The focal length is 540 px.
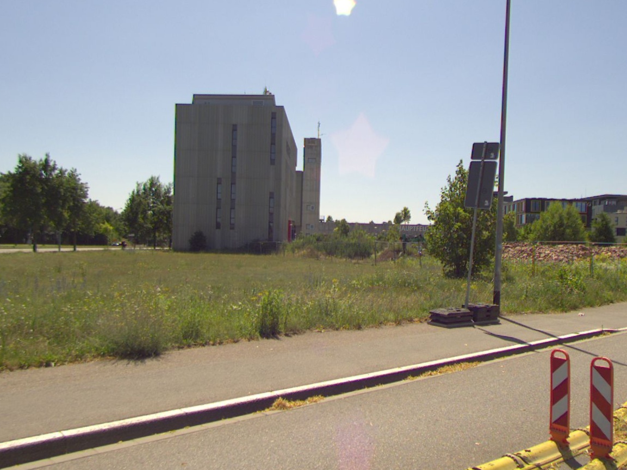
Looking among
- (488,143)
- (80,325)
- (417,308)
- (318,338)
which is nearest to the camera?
(80,325)

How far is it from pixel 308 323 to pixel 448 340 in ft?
7.48

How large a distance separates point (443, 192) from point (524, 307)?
38.6 feet

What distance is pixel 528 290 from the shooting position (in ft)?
49.2

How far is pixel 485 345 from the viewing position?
8.22 m

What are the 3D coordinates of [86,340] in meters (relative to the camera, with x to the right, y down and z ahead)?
(-2.86, 1.28, 6.77)

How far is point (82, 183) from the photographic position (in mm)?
70084

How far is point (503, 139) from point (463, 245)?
12.9 metres

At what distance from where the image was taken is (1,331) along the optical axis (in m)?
7.19

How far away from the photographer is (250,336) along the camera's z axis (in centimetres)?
796

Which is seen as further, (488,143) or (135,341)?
(488,143)

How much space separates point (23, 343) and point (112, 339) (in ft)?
3.53

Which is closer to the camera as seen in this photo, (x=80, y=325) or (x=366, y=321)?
(x=80, y=325)

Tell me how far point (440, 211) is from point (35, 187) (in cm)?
5038

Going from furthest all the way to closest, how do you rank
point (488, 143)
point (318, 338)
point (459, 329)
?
point (488, 143)
point (459, 329)
point (318, 338)

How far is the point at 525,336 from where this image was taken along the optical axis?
30.2 feet

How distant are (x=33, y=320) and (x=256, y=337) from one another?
317 centimetres

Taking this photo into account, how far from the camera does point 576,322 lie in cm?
1130

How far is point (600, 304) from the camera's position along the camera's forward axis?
1566 cm

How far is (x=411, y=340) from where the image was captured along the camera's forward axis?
831 cm

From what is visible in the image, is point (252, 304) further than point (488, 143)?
No

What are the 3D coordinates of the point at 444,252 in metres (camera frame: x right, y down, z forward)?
(5.70, 0.74, 23.54)

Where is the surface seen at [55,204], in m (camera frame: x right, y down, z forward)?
(-27.99, -3.23, 58.94)
